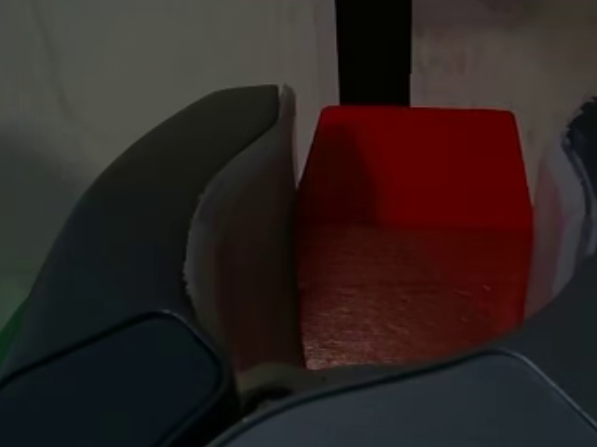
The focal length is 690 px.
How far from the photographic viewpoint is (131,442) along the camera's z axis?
0.220 ft

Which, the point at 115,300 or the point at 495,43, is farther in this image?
the point at 495,43

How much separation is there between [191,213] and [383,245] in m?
0.04

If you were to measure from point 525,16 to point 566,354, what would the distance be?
112mm

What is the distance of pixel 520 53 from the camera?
0.16m

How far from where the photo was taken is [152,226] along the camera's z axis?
88 millimetres

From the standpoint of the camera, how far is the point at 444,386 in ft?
0.21

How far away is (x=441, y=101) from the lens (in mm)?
172

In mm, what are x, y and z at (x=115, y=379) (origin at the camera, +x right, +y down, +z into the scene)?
(-19, 16, 72)

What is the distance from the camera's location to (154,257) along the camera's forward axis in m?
0.08

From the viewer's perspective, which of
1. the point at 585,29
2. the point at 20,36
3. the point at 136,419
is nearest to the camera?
the point at 136,419

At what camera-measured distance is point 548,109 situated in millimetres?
170

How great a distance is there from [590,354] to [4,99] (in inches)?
6.86

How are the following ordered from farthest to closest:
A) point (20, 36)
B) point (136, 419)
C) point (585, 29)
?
1. point (20, 36)
2. point (585, 29)
3. point (136, 419)

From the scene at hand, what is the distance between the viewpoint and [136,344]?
0.07 m

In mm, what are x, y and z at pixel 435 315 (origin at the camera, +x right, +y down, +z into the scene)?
(24, 16, 120)

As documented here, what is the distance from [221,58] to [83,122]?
4.6 centimetres

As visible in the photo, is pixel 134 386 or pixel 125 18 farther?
pixel 125 18

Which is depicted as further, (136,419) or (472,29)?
(472,29)

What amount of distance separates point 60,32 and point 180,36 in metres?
0.03

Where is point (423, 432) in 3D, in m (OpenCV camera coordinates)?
(0.011, 0.018, 0.062)

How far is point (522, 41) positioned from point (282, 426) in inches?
4.99

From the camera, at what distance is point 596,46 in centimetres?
15.9
